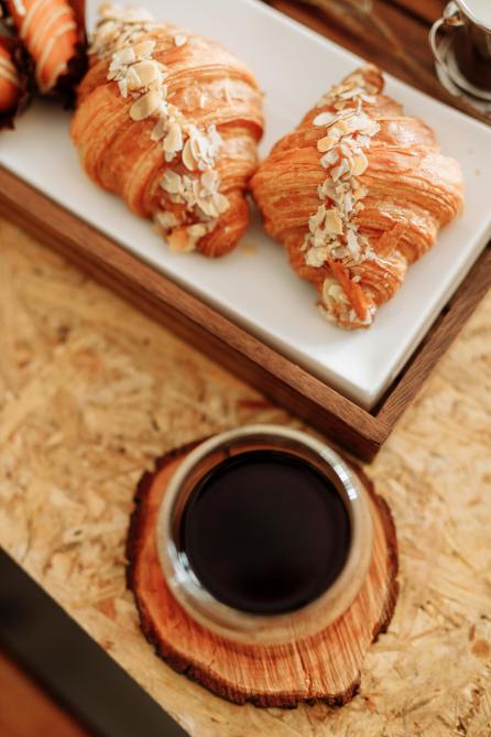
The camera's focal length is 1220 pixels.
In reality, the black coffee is 2.6 inches wide.
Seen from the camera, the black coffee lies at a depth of 19.4 inches.
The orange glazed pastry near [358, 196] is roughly 3.4 inches across.
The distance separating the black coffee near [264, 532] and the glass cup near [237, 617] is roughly 2.1 inches.
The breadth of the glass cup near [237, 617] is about 3.3 inches.
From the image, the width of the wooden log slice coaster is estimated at 4.1 inches.
